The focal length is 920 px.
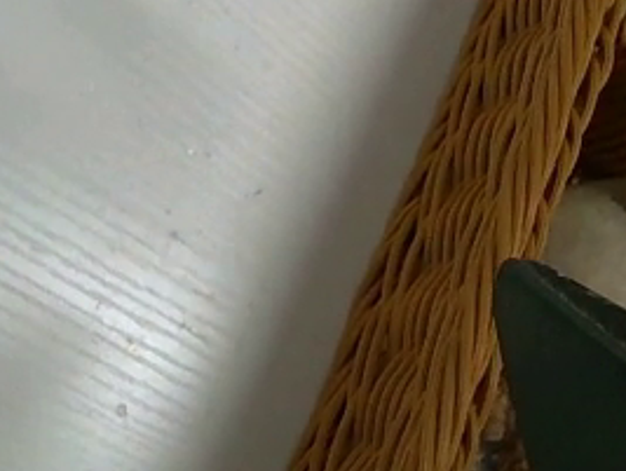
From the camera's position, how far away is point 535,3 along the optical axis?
10.89 inches

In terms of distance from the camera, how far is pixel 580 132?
0.23 meters

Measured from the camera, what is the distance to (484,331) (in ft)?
0.68

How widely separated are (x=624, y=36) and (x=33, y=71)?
0.518 ft

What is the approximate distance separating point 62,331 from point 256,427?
0.194 ft

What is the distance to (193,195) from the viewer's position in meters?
0.24

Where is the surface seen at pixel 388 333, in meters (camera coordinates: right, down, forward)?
(0.020, 0.026, 0.247)

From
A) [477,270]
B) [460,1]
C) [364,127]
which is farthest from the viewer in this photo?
[460,1]

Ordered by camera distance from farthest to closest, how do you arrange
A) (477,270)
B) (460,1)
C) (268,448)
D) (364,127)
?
(460,1)
(364,127)
(268,448)
(477,270)

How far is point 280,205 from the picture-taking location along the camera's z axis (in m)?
0.26

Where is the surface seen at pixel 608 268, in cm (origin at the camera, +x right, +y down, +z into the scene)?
(7.8, 0.8, 24.9)

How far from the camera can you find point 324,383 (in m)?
0.26

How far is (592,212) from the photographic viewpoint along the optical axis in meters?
0.26

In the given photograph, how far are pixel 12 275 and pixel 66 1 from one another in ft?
0.23

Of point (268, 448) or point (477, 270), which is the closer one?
point (477, 270)

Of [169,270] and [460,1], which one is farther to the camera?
[460,1]

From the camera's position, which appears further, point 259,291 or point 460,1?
point 460,1

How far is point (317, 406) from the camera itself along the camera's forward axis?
0.827 feet

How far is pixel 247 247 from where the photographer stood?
0.25m

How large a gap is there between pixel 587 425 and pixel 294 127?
0.16 meters

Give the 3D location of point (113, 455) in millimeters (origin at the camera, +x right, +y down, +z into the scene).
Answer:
(-48, 53, 221)

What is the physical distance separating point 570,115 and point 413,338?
0.226 ft

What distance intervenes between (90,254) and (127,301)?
0.01 meters
